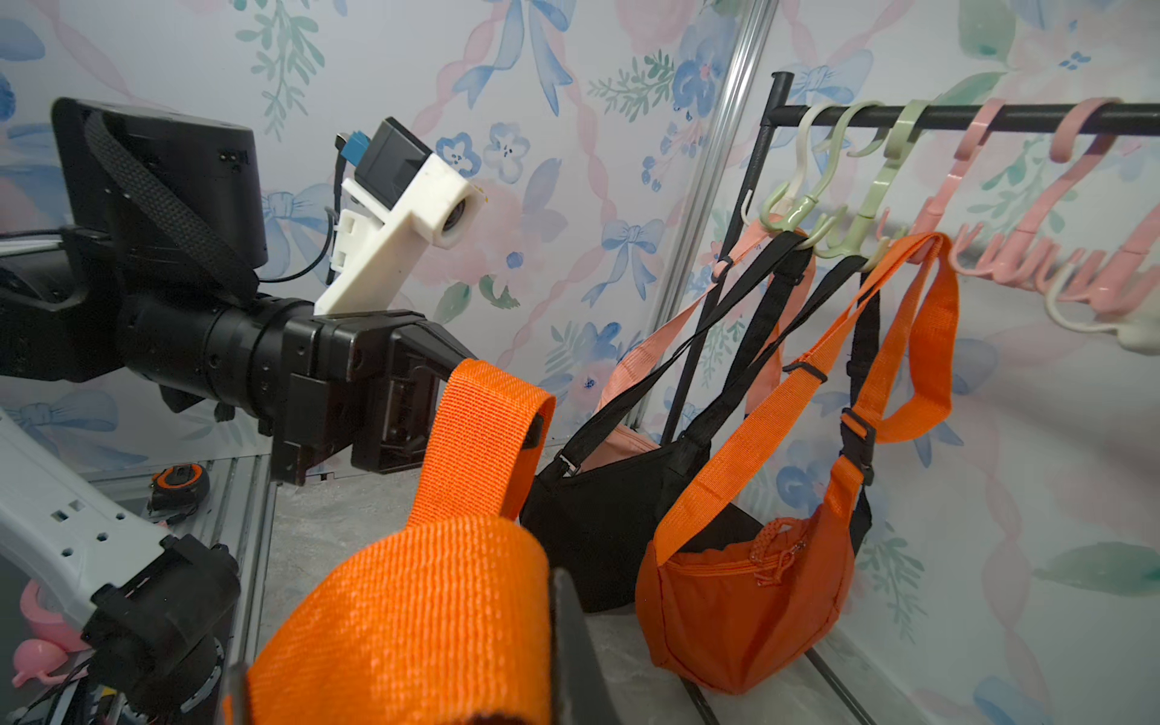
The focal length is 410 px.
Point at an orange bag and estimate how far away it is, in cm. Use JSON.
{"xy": [739, 608], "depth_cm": 47.4}
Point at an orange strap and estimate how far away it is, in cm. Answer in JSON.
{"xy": [731, 469], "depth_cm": 38.4}
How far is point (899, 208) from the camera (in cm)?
53.1
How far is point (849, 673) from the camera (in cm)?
53.2
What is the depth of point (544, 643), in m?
0.07
